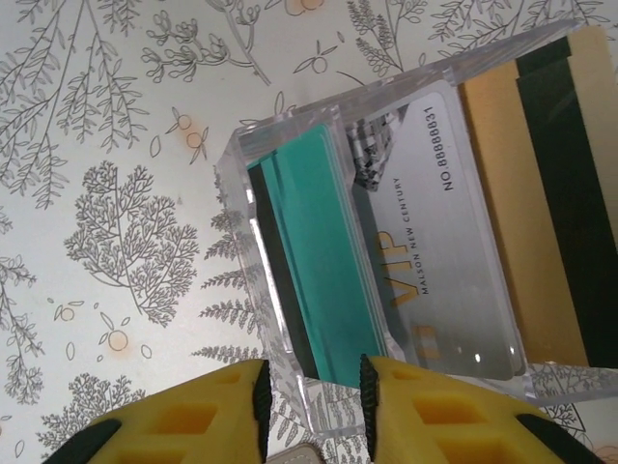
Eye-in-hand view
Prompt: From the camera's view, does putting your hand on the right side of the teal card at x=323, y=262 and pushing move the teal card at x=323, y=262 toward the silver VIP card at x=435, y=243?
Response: no

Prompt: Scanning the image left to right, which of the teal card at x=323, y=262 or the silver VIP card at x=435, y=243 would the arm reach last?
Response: the silver VIP card

